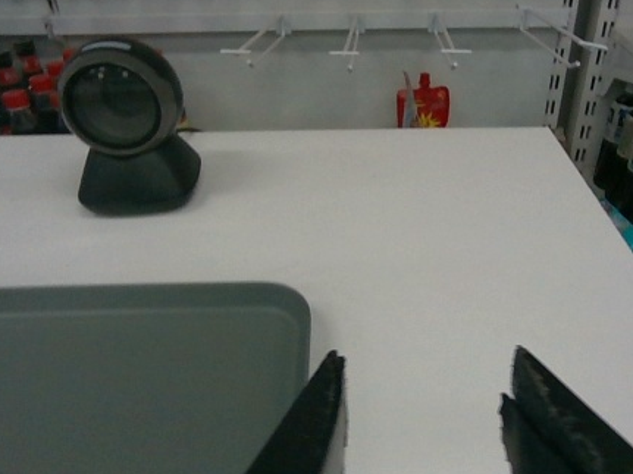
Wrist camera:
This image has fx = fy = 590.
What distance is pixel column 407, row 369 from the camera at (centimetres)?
35.3 cm or so.
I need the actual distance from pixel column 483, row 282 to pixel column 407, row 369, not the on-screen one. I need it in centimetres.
I get 10.5 cm.
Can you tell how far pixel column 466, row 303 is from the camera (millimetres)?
It's roughly 401 mm from the lens.
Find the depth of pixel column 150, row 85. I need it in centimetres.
Roughly 47.4 cm from the viewpoint.
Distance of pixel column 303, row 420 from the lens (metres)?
0.082 m, roughly.
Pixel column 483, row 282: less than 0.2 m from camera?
No
